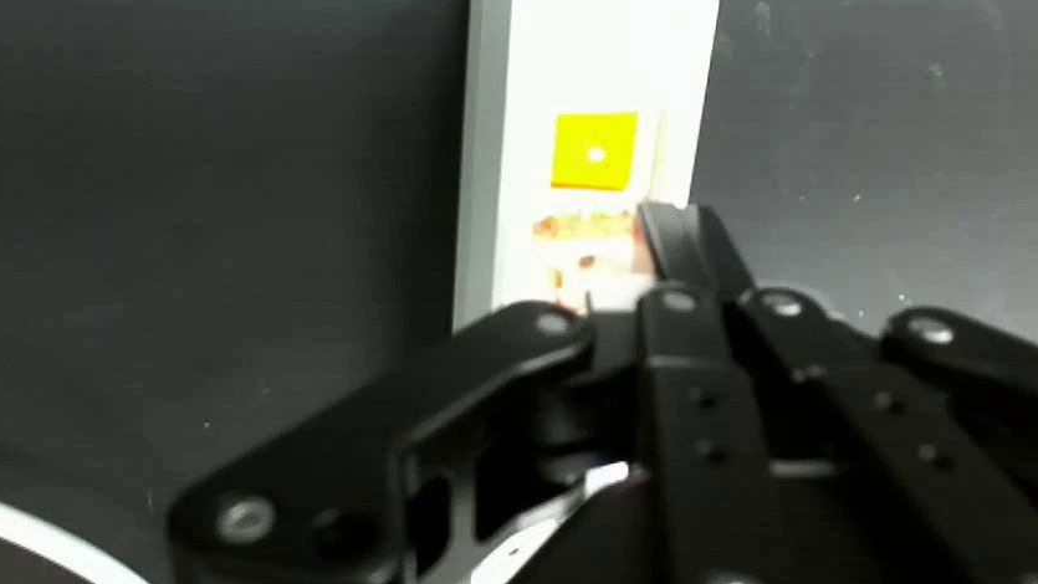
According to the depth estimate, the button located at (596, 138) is 8.6 inches from the camera.
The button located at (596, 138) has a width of 0.8 inches.
